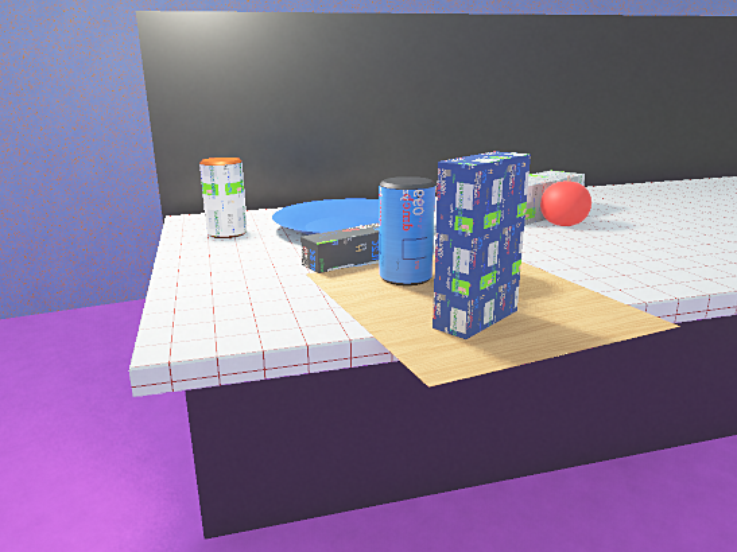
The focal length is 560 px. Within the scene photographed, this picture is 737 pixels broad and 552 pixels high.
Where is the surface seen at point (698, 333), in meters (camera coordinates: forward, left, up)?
(1.611, -0.924, -0.160)

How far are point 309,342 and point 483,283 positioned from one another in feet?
0.57

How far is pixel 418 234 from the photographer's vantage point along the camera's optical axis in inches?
25.89

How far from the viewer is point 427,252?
0.67 meters

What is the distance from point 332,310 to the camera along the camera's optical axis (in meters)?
0.61

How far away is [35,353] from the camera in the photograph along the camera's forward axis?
2.33 meters

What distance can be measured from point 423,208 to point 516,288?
0.14 metres

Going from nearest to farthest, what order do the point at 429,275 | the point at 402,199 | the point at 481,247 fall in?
the point at 481,247, the point at 402,199, the point at 429,275

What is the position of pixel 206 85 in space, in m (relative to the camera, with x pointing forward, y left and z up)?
(1.055, 0.306, 0.361)

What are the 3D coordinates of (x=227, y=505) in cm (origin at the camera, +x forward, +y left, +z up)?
(135.6, 34.5, -56.1)

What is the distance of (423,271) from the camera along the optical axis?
2.220 feet

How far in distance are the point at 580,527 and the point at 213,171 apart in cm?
123.5

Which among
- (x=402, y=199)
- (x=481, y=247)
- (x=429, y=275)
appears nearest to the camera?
(x=481, y=247)

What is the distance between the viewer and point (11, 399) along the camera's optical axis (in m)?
1.98

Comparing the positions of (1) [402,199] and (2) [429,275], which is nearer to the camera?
(1) [402,199]

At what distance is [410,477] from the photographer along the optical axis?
148.7 centimetres

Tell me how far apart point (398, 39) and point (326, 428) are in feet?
2.93

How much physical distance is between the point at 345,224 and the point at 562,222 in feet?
1.17

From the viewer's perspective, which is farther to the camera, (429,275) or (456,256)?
(429,275)

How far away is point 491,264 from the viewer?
21.24 inches

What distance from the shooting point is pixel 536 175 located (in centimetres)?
103.7

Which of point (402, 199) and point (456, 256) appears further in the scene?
point (402, 199)

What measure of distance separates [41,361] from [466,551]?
1854 mm
